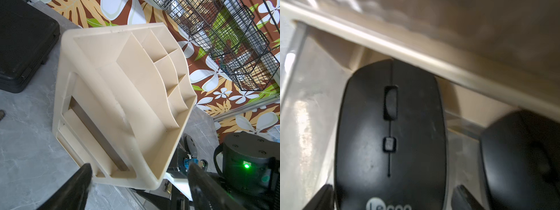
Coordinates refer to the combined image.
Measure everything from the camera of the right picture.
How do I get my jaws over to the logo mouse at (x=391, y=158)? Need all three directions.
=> 0.001 m to the left; 0.018 m up; 0.005 m forward
